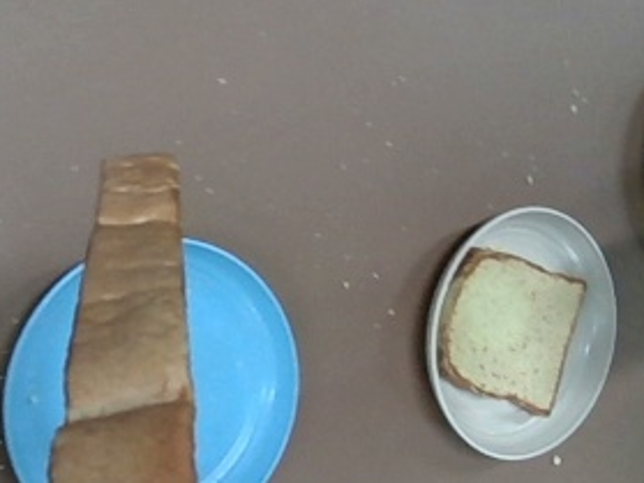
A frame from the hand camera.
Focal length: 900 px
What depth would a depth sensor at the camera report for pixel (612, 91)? 79.2 centimeters
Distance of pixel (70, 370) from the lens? 12.9 centimeters
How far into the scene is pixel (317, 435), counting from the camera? 63.9 centimeters
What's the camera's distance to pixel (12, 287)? 50.8 centimeters
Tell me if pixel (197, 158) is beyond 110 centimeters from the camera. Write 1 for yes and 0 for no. 0
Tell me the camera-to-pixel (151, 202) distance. 17.8 centimeters
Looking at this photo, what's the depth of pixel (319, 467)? 64.0 centimeters
